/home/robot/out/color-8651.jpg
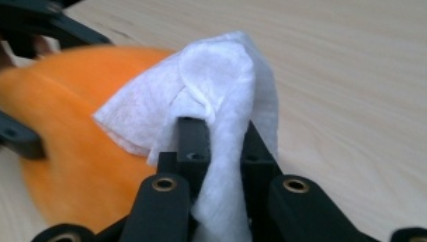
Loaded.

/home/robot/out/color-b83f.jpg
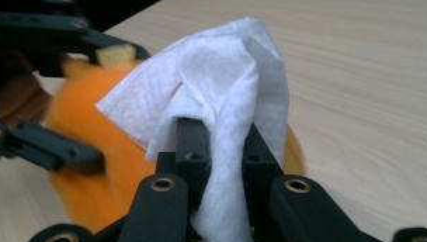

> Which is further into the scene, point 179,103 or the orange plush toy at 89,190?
The orange plush toy at 89,190 is further away.
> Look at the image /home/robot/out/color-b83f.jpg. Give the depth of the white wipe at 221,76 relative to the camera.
Somewhere near 8.9 cm.
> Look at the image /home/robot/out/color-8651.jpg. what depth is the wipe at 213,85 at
Roughly 9.2 cm.
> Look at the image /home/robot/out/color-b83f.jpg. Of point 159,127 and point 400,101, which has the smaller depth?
It looks like point 159,127 is nearer.
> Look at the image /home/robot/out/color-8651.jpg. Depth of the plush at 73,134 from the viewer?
Roughly 10.9 cm from the viewpoint.
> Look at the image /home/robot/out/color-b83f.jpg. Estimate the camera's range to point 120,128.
11.2 cm from the camera.
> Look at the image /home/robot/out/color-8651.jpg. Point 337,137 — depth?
Estimated at 22.5 cm.
